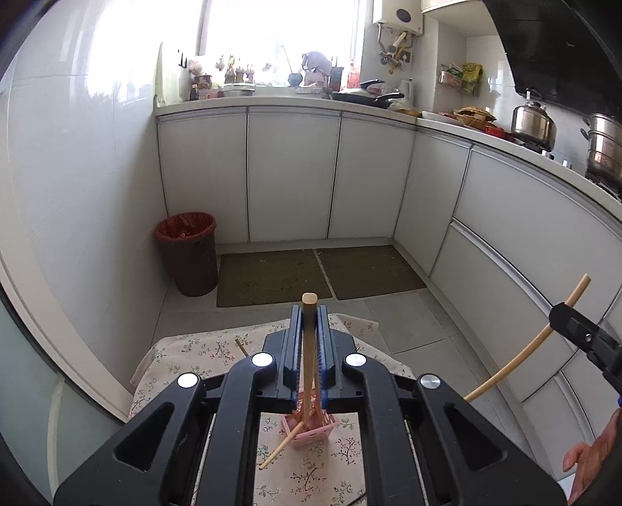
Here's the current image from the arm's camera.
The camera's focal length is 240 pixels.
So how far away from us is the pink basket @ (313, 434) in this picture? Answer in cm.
27.3

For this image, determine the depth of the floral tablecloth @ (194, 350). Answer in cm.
45.8

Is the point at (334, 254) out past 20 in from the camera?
Yes.

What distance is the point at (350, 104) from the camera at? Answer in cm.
89.4

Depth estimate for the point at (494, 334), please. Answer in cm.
65.2

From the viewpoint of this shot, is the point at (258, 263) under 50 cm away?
No.

